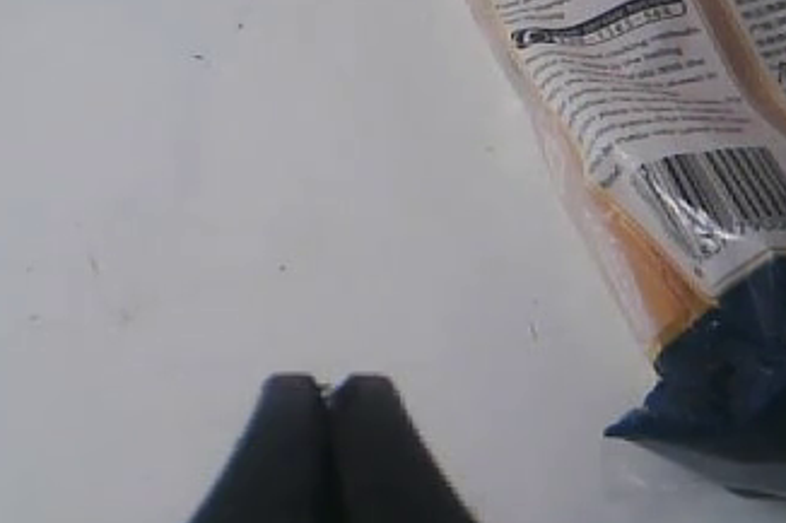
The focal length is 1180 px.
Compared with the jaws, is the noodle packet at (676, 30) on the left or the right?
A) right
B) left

A

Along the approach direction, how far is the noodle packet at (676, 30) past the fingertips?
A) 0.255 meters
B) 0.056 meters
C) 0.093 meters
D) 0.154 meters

D

